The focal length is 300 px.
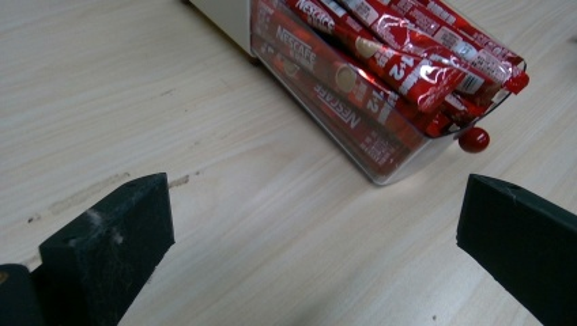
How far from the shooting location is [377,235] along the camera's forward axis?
17.8cm

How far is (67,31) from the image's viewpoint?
0.266 m

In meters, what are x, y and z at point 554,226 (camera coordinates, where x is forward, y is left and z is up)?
(0.062, -0.056, -0.013)

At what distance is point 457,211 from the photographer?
194mm

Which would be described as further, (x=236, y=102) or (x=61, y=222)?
(x=236, y=102)

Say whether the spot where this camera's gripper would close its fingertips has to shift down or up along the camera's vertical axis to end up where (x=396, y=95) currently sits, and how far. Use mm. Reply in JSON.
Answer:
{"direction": "up", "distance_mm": 43}

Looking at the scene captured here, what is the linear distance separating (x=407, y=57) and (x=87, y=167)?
200 mm

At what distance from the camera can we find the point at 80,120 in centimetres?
20.9

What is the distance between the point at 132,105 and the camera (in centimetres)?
22.1

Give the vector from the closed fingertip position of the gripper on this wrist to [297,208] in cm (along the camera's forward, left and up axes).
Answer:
(7.1, 0.4, -2.1)

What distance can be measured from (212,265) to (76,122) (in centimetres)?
14.5

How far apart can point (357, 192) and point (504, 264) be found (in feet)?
0.400

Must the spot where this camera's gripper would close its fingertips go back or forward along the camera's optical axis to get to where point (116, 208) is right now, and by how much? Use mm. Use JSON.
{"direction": "back", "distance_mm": 48}

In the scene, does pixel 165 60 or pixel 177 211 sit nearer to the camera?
pixel 177 211

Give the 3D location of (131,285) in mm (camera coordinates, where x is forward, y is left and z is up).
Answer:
(68, 37, -29)

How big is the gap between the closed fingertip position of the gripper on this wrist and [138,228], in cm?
6.3

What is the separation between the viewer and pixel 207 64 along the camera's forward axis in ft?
0.842

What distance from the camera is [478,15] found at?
0.363 meters

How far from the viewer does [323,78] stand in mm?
185

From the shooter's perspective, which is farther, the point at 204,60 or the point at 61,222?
the point at 204,60

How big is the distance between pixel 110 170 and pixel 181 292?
9.3 cm

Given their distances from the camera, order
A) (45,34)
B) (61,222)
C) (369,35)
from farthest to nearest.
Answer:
(45,34) > (369,35) > (61,222)

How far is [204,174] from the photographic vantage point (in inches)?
7.57

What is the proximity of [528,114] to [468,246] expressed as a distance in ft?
0.810

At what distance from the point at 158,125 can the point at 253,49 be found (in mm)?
94

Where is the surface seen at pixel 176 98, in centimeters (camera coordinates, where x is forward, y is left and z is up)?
(22.9, 8.8, 5.1)

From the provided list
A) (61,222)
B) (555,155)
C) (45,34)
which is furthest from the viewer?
(45,34)
